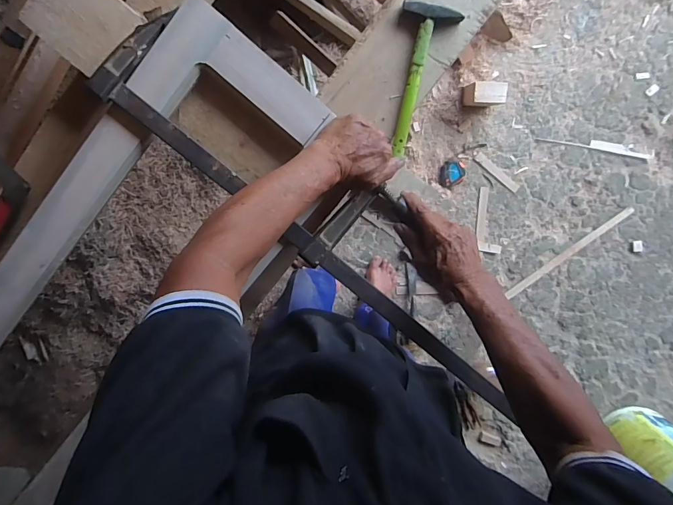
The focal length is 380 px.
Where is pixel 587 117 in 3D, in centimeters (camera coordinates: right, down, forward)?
(79.4, -43.8, 127.5)

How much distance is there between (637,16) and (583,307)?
3.060ft

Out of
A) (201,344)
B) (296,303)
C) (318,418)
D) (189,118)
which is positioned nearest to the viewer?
(201,344)

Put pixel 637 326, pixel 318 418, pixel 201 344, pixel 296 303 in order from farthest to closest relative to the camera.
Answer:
pixel 637 326 > pixel 296 303 > pixel 318 418 > pixel 201 344

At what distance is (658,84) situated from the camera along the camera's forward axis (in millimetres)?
1259

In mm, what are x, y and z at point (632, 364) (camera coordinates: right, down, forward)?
(1008, 380, 1442)

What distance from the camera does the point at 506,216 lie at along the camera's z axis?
52.58 inches

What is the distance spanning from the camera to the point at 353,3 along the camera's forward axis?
0.66m

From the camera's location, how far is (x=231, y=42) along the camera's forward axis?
48.4cm

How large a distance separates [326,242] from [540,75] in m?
1.10

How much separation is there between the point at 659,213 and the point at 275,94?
4.580ft

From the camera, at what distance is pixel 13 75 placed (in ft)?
2.00

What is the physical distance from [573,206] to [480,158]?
34.7 cm

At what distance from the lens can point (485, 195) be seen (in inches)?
52.05

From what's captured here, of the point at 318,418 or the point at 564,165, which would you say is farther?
the point at 564,165

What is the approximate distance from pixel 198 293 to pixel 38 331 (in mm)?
1156

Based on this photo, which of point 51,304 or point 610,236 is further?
point 610,236

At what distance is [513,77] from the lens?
4.065 feet

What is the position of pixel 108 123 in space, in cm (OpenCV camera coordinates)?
(-32.5, -18.4, 49.6)

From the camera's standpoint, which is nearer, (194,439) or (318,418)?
(194,439)

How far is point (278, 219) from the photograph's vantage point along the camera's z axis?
0.40 metres

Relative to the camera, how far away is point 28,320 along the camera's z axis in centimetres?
105.9

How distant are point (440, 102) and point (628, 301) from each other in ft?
3.05
